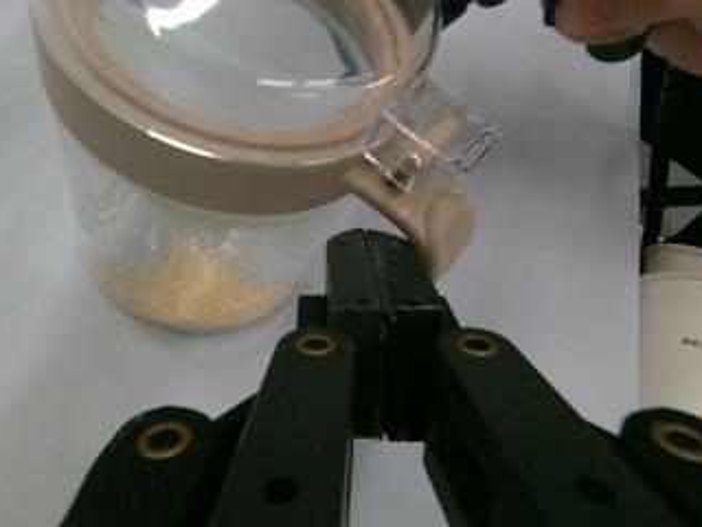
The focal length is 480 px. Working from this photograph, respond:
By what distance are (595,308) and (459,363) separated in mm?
192

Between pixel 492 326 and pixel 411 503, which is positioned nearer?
pixel 411 503

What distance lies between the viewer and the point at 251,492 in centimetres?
4.8

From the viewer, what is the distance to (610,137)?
0.302 metres

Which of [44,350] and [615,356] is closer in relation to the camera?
[44,350]

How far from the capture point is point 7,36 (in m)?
0.180

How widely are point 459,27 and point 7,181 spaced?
0.261 m

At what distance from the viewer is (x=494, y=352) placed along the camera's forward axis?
0.073 metres

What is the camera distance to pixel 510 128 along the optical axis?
270 mm

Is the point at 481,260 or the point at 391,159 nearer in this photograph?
the point at 391,159

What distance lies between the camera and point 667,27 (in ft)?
0.635

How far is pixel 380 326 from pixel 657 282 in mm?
236

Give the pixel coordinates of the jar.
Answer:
(229, 165)

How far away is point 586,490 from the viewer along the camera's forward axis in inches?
2.03

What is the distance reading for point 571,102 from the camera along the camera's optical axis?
0.995 feet

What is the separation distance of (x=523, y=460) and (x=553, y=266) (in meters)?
0.199

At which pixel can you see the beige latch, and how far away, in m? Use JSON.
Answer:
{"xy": [435, 227], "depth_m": 0.097}

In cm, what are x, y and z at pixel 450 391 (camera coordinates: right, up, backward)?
(1.4, -1.8, -6.8)

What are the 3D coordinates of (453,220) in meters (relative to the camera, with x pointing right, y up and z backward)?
(0.021, 0.009, -0.099)
